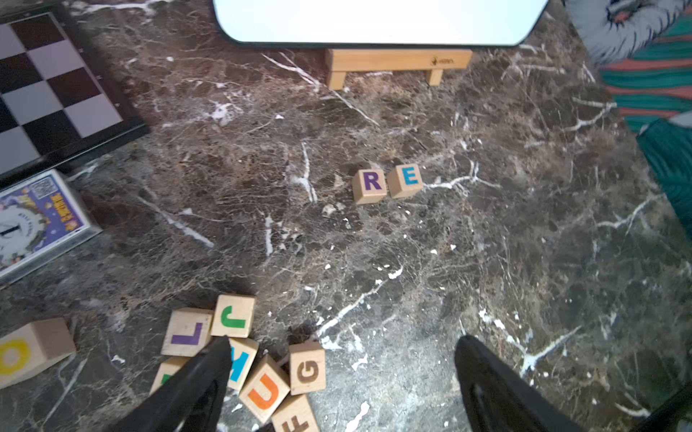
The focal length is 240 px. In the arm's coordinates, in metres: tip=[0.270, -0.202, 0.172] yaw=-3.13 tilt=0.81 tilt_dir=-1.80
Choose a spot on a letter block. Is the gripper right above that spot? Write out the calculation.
Letter block: at (306, 354)
Spot straight below the gripper: (301, 314)
Offset right in the image ≈ 0.003 m
Offset up in the image ≈ -0.028 m
Image right, in the arm's axes = (cos(yaw), sin(yaw)) = (cos(-3.13), sin(-3.13)) = (-1.000, -0.012)
Image up, in the arm's axes = (-sin(yaw), cos(yaw)) = (0.012, -1.000)
Move = offset right · image right + offset up · image up = 0.003 · (-1.000, -0.012) + (-0.028) · (0.012, -1.000) = (-0.003, 0.028) m
New position = tip + move = (0.270, -0.202) + (-0.003, 0.028) = (0.267, -0.174) m
Length of the move = √((-0.003)² + 0.028²) = 0.028 m
Lined up (within 0.02 m)? 0.028 ≥ 0.02, so no
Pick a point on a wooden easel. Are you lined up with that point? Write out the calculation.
Wooden easel: at (344, 60)
Spot straight below the gripper: (301, 314)
Offset right in the image ≈ 0.030 m
Offset up in the image ≈ 0.250 m
Image right, in the arm's axes = (cos(yaw), sin(yaw)) = (cos(-3.13), sin(-3.13)) = (-1.000, -0.012)
Image up, in the arm's axes = (-sin(yaw), cos(yaw)) = (0.012, -1.000)
Move = offset right · image right + offset up · image up = 0.030 · (-1.000, -0.012) + 0.250 · (0.012, -1.000) = (-0.027, -0.250) m
New position = tip + move = (0.270, -0.202) + (-0.027, -0.250) = (0.243, -0.452) m
Length of the move = √((-0.027)² + (-0.250)²) = 0.251 m
Lined up (within 0.02 m)? 0.251 ≥ 0.02, so no
